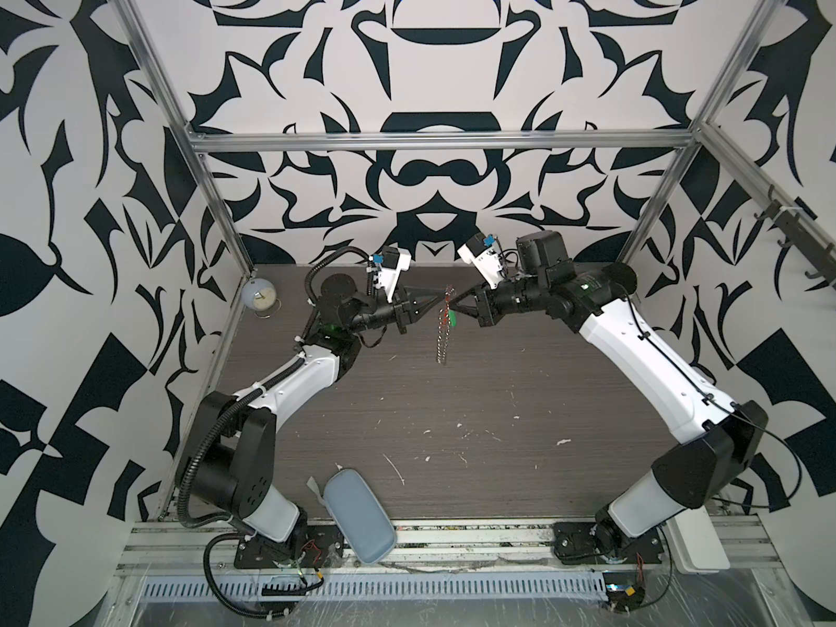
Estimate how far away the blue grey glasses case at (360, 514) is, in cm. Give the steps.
Edge pixels: (342, 524), (379, 504)
Real span ~ 7.8 cm
Span in the image = sqrt((379 - 342)**2 + (524 - 504)**2) = 42 px
Focal length ~ 400 px
Distance = focal length * real span / span in the image = 400 * 7.8 / 42 = 74.3 cm
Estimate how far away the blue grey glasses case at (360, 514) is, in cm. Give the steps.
Edge pixels: (336, 469), (384, 560)
Real span ~ 19.1 cm
Span in the image = sqrt((384 - 336)**2 + (560 - 469)**2) = 103 px
Distance = focal length * real span / span in the image = 400 * 19.1 / 103 = 74.2 cm
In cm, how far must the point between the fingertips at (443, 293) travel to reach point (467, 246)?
11.4
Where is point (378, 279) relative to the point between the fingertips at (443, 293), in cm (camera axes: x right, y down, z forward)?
-11.8, -2.4, -5.0
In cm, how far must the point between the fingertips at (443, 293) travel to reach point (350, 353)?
20.6
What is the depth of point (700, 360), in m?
0.95
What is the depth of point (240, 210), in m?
1.13
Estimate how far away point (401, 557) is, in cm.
74.4
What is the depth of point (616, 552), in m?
0.68
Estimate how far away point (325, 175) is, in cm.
103.6
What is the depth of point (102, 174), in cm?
71.3
